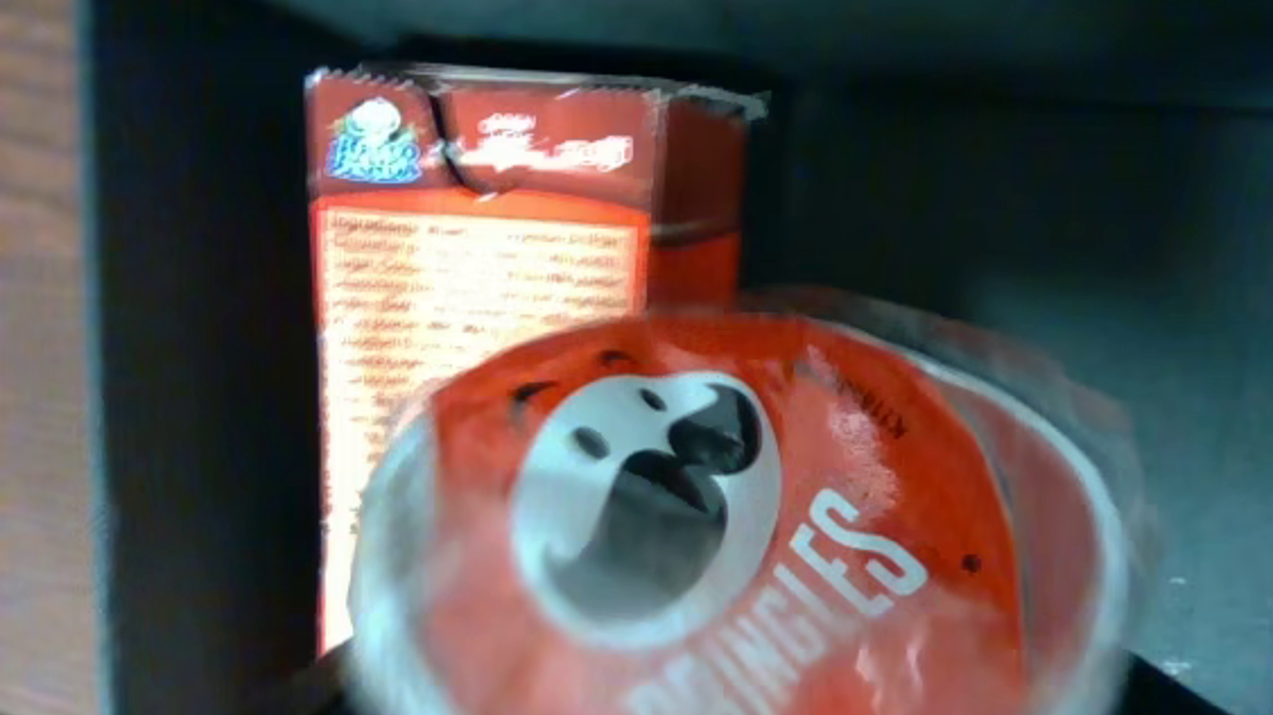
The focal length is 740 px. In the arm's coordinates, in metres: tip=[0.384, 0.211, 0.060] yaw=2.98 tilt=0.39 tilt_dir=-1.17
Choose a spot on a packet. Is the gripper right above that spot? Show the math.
Packet: pixel (525, 191)
Spot straight below the gripper: (783, 493)
Error right in the image ≈ -0.036 m
Error up in the image ≈ 0.060 m
Image right, in the arm's axes = (cos(yaw), sin(yaw)) = (cos(2.98), sin(2.98)) = (-0.987, 0.161)
Image up, in the arm's axes = (-sin(yaw), cos(yaw)) = (-0.161, -0.987)
Move = error right × image right + error up × image up = -0.036 × (-0.987, 0.161) + 0.060 × (-0.161, -0.987) = (0.026, -0.065) m
Target = tip + move = (0.384, 0.211) + (0.026, -0.065) = (0.410, 0.146) m
Length of the move = √(0.026² + (-0.065)²) = 0.070 m
Lined up (within 0.02 m)? 0.070 ≥ 0.02, so no
